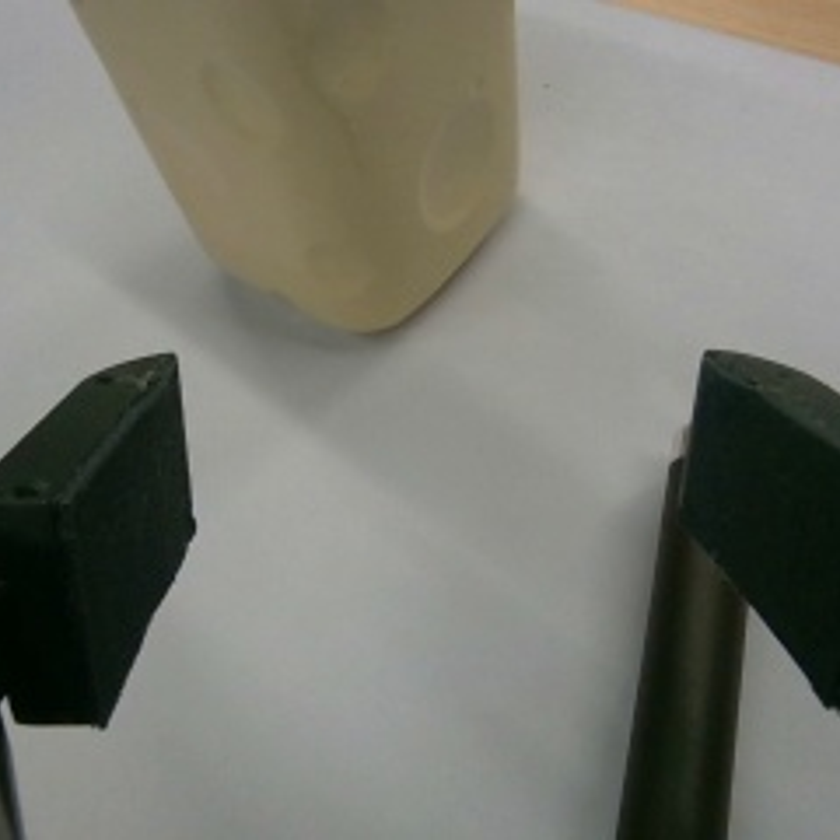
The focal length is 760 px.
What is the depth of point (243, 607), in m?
0.186
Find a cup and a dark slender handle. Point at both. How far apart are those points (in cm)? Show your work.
Cup: pixel (334, 148), depth ≈ 16.2 cm
Dark slender handle: pixel (684, 701), depth ≈ 14.5 cm
Difference in the image plane ≈ 13.1 cm
Depth difference = 16.2 - 14.5 = 1.7 cm
Total distance = √(difference in the image plane² + depth difference²) = √(13.1² + 1.7²) = 13.2 cm
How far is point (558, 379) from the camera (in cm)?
20.6
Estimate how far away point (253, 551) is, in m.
0.194
